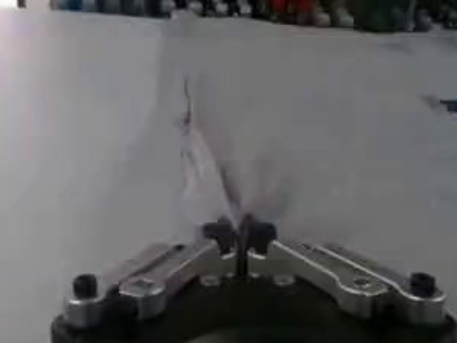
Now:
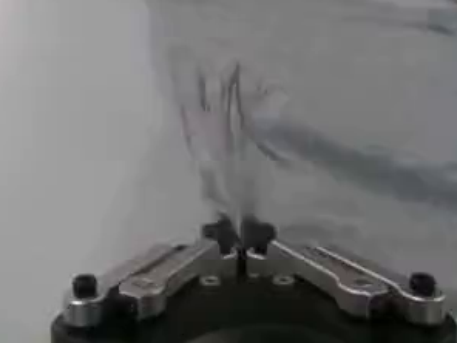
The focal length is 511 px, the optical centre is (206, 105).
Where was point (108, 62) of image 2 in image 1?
[99, 170]
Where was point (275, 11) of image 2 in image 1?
[267, 101]
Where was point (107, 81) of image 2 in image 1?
[96, 190]
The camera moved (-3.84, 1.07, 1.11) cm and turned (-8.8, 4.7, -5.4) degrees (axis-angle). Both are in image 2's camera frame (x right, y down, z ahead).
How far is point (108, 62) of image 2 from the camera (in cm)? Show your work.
Same point in image 1: (99, 170)
Lens distortion: small
With the camera's turn undone = (99, 170) rotated by (8.8, -4.7, 5.4) degrees = (53, 79)
Disparity in x = 53 - 108 = -55 px
Pixels from centre = 53 - 206 = -153 px
Depth = (focal length * move right - pixels from centre * move ahead) / disparity = (511 * (-3.84) - (-153) * 1.11) / (-55) = (-1962.24 - (-169.83)) / (-55) = -1792.41 / (-55) = 32.6 cm
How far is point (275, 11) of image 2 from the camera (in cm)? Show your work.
Same point in image 1: (267, 101)
Lens distortion: small
With the camera's turn undone = (267, 101) rotated by (8.8, -4.7, 5.4) degrees = (229, 26)
Disparity in x = 229 - 275 = -46 px
Pixels from centre = 229 - 206 = 23 px
Depth = (focal length * move right - pixels from centre * move ahead) / disparity = (511 * (-3.84) - 23 * 1.11) / (-46) = (-1962.24 - 25.53) / (-46) = -1987.77 / (-46) = 43.2 cm
